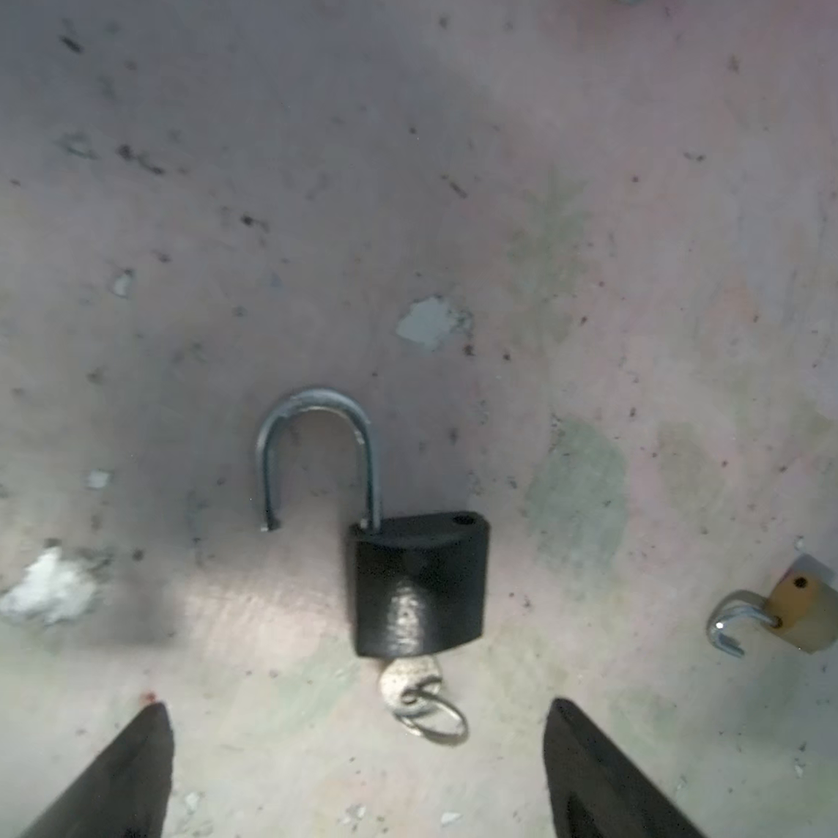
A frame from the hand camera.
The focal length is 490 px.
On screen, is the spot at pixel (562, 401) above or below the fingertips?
above

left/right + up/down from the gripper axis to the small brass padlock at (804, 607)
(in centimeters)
right by 14.1, down by 2.3

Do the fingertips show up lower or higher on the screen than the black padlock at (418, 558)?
lower

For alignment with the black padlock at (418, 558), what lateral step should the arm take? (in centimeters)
right by 1.5

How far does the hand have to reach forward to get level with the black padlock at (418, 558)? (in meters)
0.023

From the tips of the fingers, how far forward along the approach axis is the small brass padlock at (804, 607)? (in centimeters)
5.1

